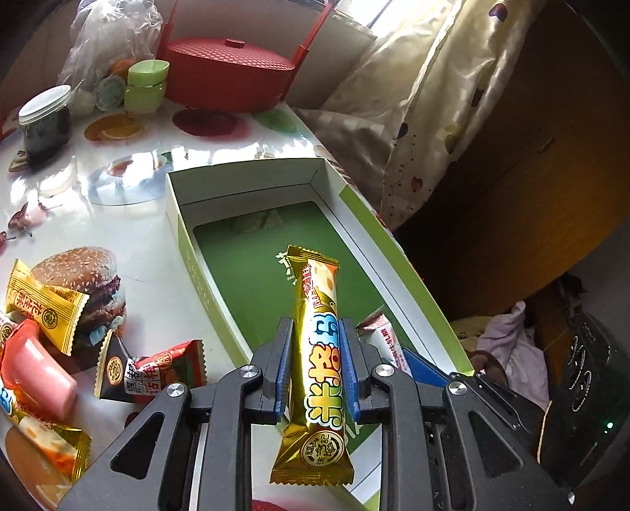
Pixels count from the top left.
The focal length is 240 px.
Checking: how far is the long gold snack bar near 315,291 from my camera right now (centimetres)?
12.1
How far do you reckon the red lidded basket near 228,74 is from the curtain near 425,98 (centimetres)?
44.3
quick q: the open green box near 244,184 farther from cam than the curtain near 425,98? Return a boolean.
false
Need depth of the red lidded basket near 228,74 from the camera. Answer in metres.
0.216
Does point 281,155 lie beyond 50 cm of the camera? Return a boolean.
false
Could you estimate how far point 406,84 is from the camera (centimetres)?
47.2
